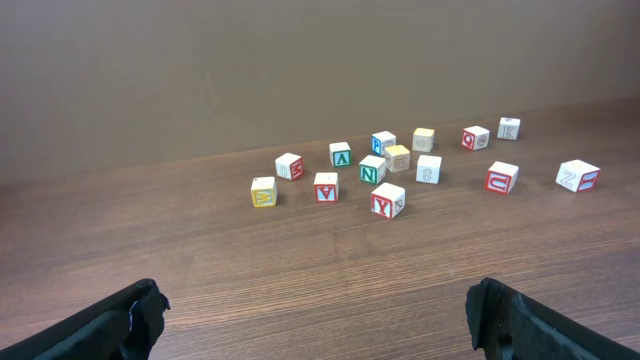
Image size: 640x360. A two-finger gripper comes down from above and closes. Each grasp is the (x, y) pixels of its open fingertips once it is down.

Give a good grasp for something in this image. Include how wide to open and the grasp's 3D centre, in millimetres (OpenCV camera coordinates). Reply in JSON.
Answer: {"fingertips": [[357, 171], [389, 178]], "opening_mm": 52, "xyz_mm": [77, -9, 484]}

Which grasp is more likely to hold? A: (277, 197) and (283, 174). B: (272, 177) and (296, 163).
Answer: B

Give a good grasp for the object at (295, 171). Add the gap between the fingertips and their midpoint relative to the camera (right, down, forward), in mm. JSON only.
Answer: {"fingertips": [[270, 174], [310, 168]], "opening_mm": 62, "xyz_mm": [-47, -15, 512]}

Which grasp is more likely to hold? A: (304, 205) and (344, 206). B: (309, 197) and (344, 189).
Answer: B

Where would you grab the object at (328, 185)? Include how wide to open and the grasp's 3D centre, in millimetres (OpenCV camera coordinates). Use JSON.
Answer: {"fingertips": [[309, 192], [346, 193]], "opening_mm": 52, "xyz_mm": [10, 16, 450]}

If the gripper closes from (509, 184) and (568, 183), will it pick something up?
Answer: No

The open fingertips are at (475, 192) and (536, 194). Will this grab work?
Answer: No

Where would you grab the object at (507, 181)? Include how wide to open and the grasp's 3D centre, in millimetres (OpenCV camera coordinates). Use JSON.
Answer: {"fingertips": [[481, 177], [522, 188]], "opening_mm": 52, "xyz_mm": [244, 3, 437]}

